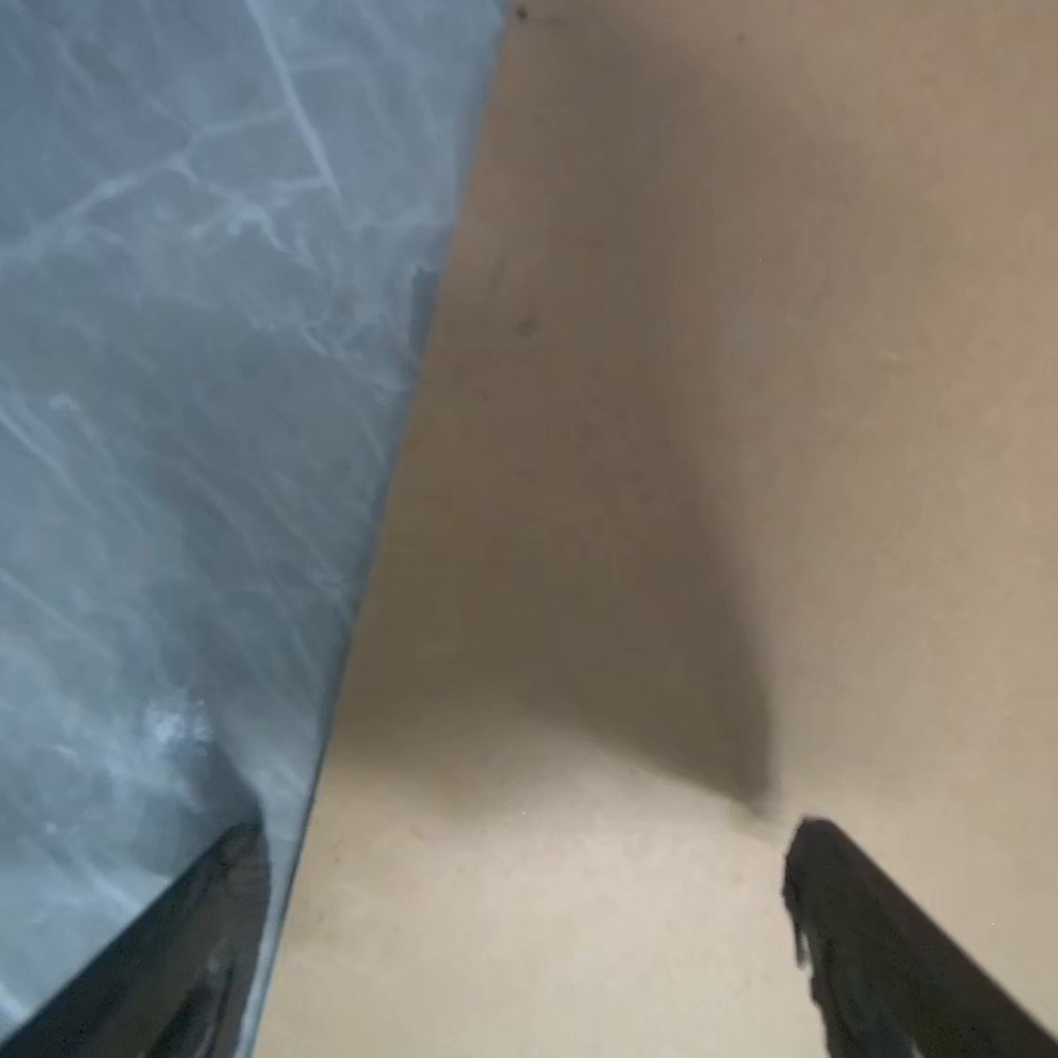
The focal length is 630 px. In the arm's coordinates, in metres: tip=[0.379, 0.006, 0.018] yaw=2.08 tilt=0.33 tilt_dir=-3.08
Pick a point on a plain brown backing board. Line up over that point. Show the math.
Plain brown backing board: at (935, 494)
Where the gripper would land: (528, 824)
Error right in the picture: about 0.065 m
Error up in the picture: about 0.049 m
Picture right, in the arm's axes = (cos(yaw), sin(yaw)) = (cos(2.08), sin(2.08)) = (-0.487, 0.873)
Picture up, in the arm's axes = (-sin(yaw), cos(yaw)) = (-0.873, -0.487)
Move = error right * picture right + error up * picture up = 0.065 * (-0.487, 0.873) + 0.049 * (-0.873, -0.487) = (-0.074, 0.033) m
Target = tip + move = (0.379, 0.006) + (-0.074, 0.033) = (0.305, 0.039) m
Distance to move = sqrt((-0.074)^2 + 0.033^2) = 0.081 m
Lined up before the move (within 0.02 m)? 0.081 >= 0.02, so no
